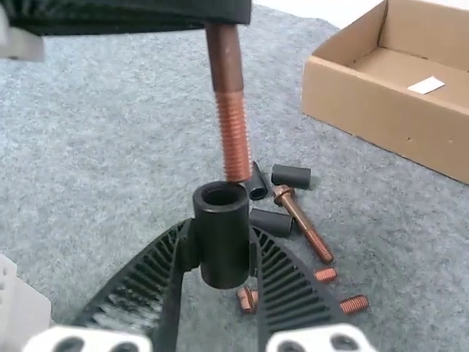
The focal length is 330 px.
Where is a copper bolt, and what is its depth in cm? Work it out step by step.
Location: (283, 193)
Endpoints: (278, 185), (323, 261)
Span in pixels = √((323 - 278)² + (261 - 185)²) = 88 px
Physical span ≈ 7.3 cm
Depth = focal length × physical span / span in pixels = 330 × 7.3 / 88 = 27.4 cm
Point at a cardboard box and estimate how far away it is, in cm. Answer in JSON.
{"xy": [359, 76], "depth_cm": 29.7}
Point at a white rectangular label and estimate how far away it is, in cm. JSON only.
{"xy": [430, 83], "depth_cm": 38.8}
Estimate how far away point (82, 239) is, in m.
0.281
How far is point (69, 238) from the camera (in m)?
0.282
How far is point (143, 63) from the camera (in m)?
0.463
